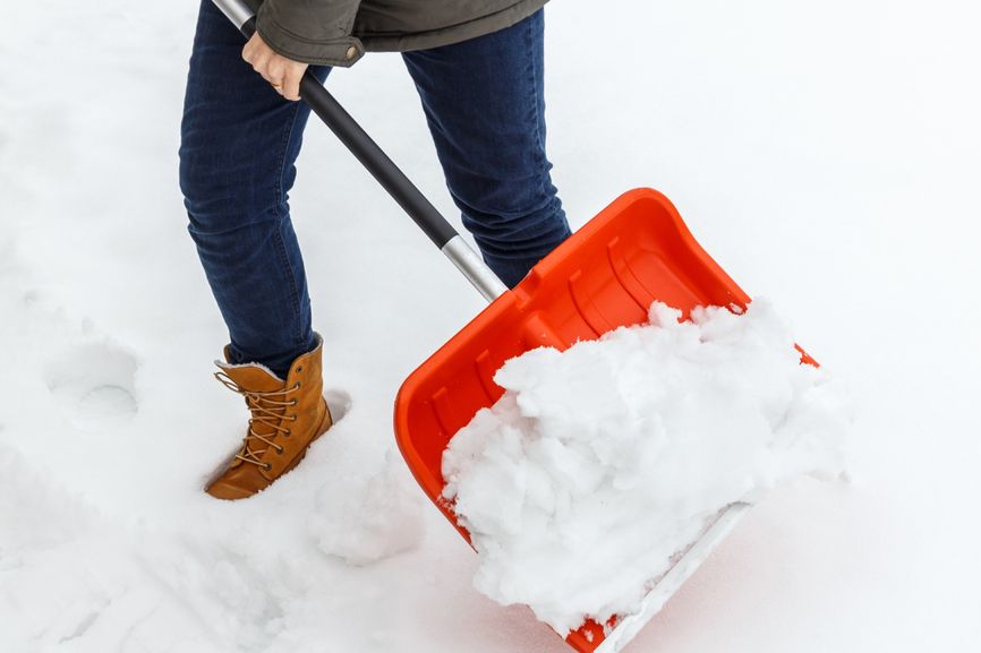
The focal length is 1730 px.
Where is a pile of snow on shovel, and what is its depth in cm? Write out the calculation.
Location: (634, 455)
Endpoints: (475, 539), (808, 364)
Size in the image = sqrt((808 - 475)^2 + (539 - 364)^2) = 376 px
Actual size: about 47.6 cm
Depth = focal length * actual size / size in the image = 1730 * 47.6 / 376 = 219.0 cm
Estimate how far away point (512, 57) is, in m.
2.253
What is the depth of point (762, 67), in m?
3.355
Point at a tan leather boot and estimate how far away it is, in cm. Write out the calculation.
Location: (273, 422)
Endpoints: (237, 499), (320, 337)
Size in the image = sqrt((320 - 237)^2 + (499 - 337)^2) = 182 px
Actual size: about 26.3 cm
Depth = focal length * actual size / size in the image = 1730 * 26.3 / 182 = 250.0 cm
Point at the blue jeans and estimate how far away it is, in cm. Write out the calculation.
Location: (265, 172)
Endpoints: (187, 213), (542, 126)
Size in the image = sqrt((542 - 187)^2 + (213 - 126)^2) = 366 px
Actual size: about 48.6 cm
Depth = focal length * actual size / size in the image = 1730 * 48.6 / 366 = 229.7 cm
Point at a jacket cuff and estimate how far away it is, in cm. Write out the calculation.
Location: (306, 45)
Endpoints: (257, 28), (361, 58)
Size in the image = sqrt((361 - 257)^2 + (58 - 28)^2) = 108 px
Actual size: about 13.0 cm
Depth = focal length * actual size / size in the image = 1730 * 13.0 / 108 = 208.2 cm
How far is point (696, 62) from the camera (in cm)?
334.6
